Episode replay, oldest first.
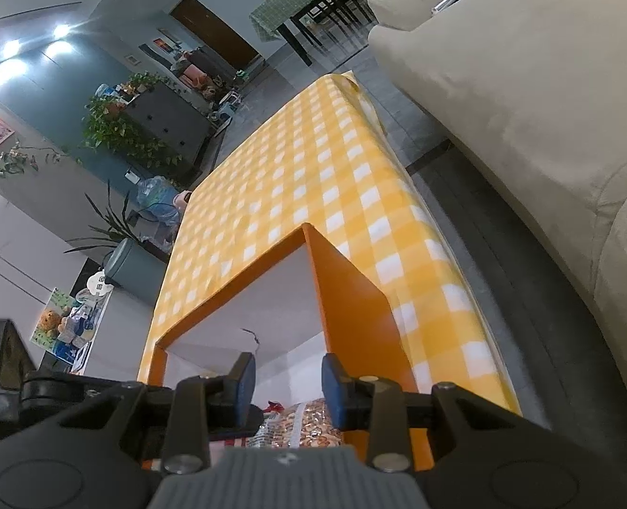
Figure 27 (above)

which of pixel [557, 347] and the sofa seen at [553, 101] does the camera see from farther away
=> Pixel [557, 347], I'd say.
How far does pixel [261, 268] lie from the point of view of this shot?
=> 0.286 m, roughly.
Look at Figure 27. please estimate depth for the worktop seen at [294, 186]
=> About 0.588 m from the camera.
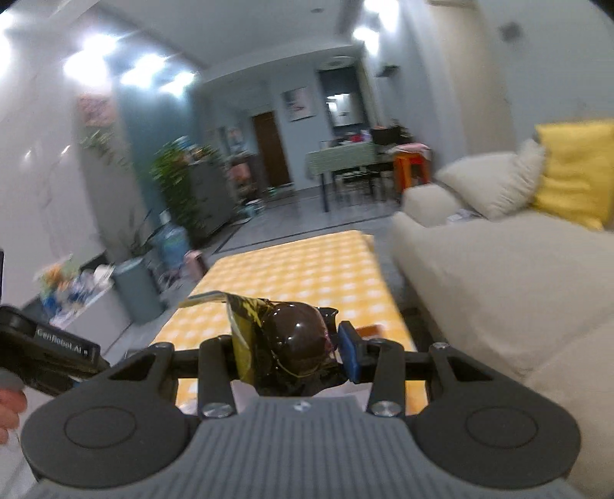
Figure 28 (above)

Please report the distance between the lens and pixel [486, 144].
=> I'd say 2.109 m.
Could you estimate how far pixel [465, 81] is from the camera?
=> It's 1.928 m away.
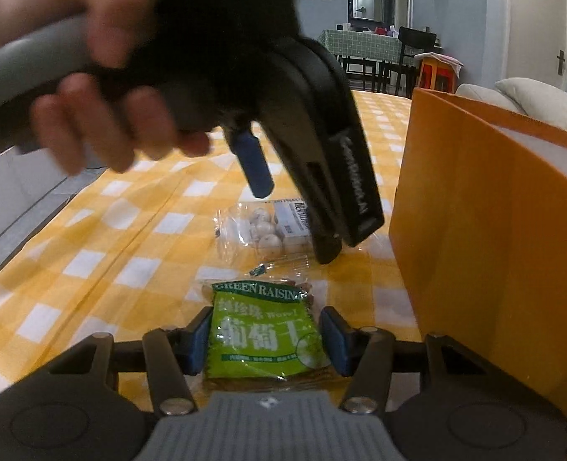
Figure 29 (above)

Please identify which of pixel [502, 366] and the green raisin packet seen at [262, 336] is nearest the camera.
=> That would be pixel [502, 366].
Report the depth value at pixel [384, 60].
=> Looks like 2.672 m.
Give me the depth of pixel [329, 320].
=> The depth is 0.111 m.
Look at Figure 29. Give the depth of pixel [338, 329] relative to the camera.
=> That's 0.101 m.
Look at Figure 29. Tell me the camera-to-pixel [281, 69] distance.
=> About 0.089 m.
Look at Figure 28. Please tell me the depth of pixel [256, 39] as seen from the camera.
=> The camera is 3.231 m from pixel [256, 39].
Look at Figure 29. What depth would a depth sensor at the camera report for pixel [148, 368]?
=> It's about 0.067 m away.
